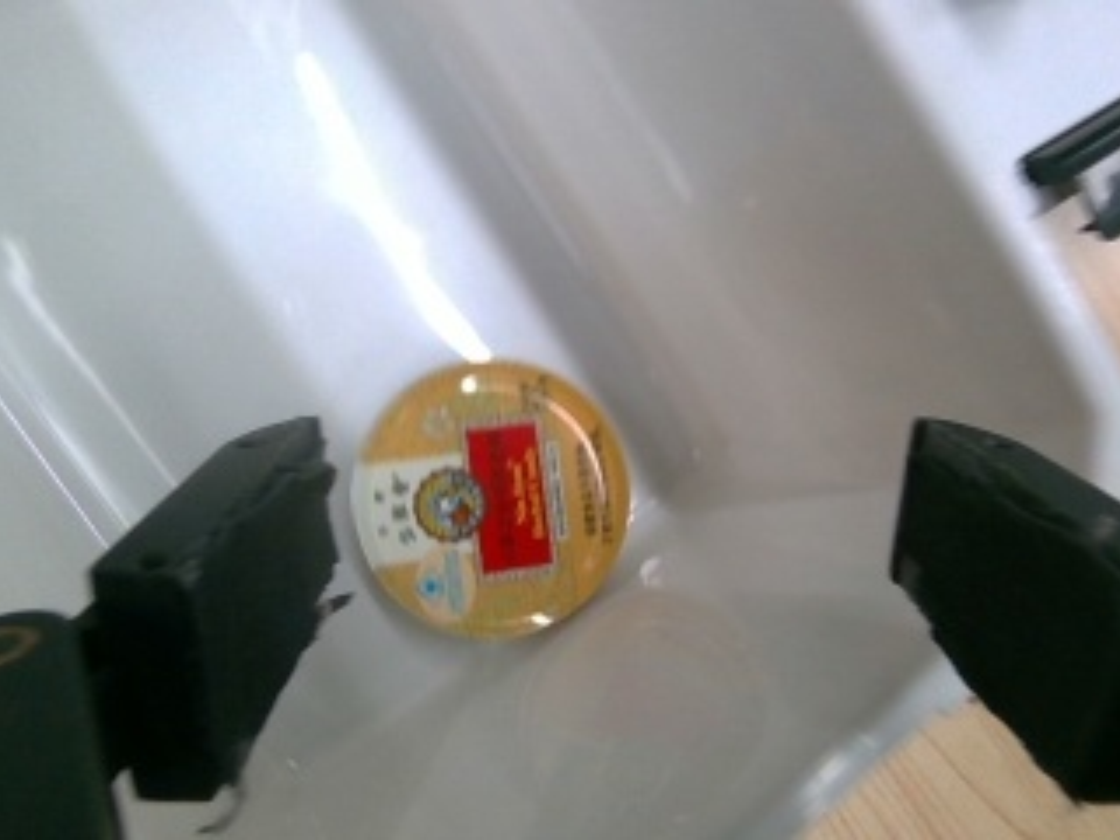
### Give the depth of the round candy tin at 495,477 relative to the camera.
Roughly 201mm.

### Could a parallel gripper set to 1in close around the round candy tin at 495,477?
No.

